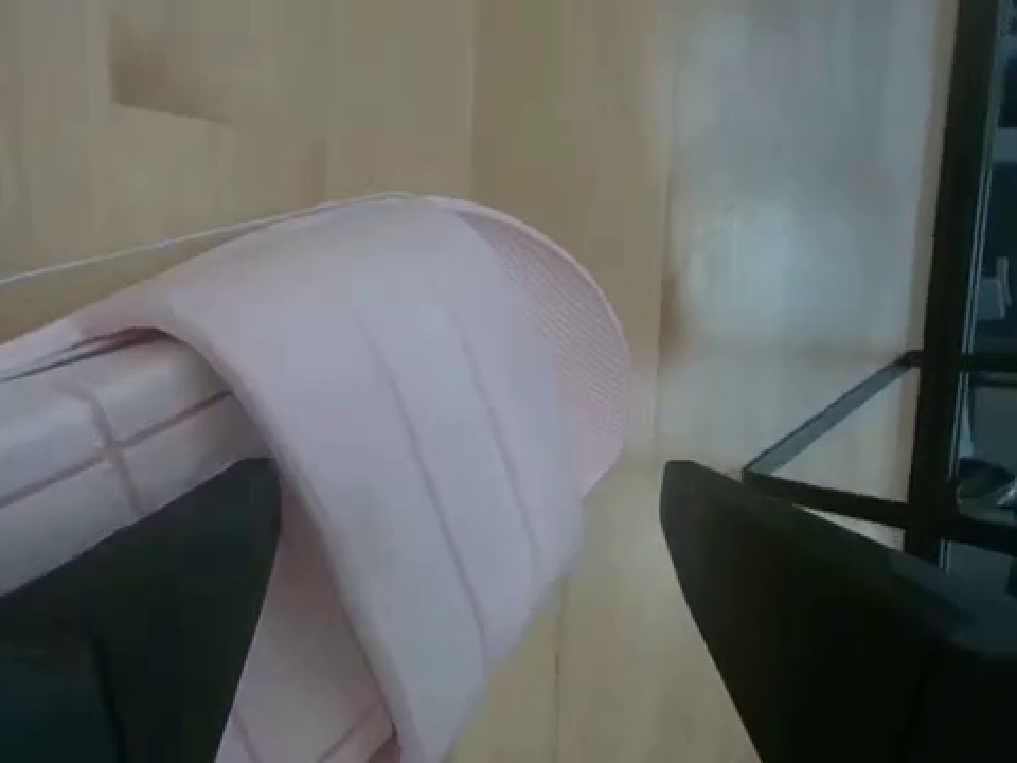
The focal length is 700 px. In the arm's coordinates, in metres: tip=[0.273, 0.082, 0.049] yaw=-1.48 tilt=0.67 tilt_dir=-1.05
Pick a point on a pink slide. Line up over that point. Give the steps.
Pink slide: pixel (407, 361)
Going straight down, the gripper lands at: (435, 484)
Error right in the image ≈ -0.004 m
Error up in the image ≈ 0.021 m
Image right, in the arm's axes = (cos(yaw), sin(yaw)) = (cos(-1.48), sin(-1.48)) = (0.091, -0.996)
Image up, in the arm's axes = (-sin(yaw), cos(yaw)) = (0.996, 0.091)
Move = error right × image right + error up × image up = -0.004 × (0.091, -0.996) + 0.021 × (0.996, 0.091) = (0.021, 0.006) m
Goal = tip + move = (0.273, 0.082) + (0.021, 0.006) = (0.294, 0.088) m
Length of the move = √(0.021² + 0.006²) = 0.022 m
Lined up before the move (within 0.02 m)? 0.022 ≥ 0.02, so no
